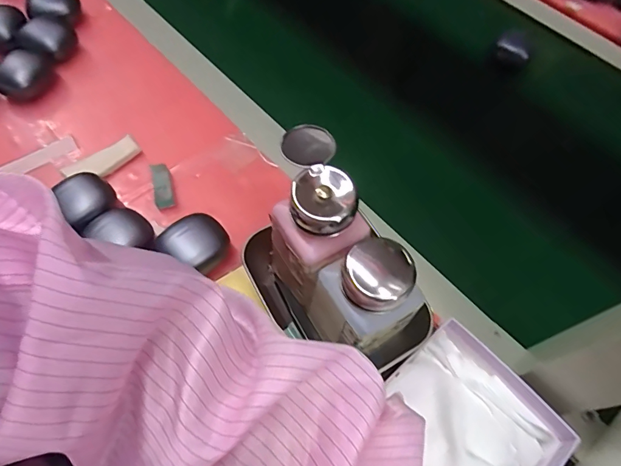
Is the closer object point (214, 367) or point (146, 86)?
point (214, 367)

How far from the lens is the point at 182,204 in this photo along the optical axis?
39.0cm

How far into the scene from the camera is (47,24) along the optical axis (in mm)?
458

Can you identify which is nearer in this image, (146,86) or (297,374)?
(297,374)

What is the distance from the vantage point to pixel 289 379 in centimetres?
17.1

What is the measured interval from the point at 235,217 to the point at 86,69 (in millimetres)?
247

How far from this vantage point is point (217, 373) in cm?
17.6

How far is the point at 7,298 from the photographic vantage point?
0.472ft

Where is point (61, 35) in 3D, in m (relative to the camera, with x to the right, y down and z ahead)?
(-0.278, -0.220, 0.458)

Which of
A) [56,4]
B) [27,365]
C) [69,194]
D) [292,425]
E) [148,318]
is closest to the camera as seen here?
[27,365]

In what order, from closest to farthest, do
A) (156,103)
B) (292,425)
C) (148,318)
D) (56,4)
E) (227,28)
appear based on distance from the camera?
1. (148,318)
2. (292,425)
3. (156,103)
4. (56,4)
5. (227,28)

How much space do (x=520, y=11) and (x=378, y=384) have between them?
0.660 m

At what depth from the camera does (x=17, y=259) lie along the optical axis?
151mm

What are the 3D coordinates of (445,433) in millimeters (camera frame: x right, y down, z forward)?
(89, 132, 270)

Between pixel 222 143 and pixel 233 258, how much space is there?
0.136 m

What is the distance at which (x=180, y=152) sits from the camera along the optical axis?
40.4 cm

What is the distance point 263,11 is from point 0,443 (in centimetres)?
140.8

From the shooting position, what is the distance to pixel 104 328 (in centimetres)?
14.8

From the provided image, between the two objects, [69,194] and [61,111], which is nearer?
[69,194]

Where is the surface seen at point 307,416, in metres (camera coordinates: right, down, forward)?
(-0.001, 0.082, 0.184)

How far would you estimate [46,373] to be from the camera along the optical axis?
137mm

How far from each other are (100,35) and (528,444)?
0.591 meters

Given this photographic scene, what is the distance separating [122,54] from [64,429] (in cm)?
43.2
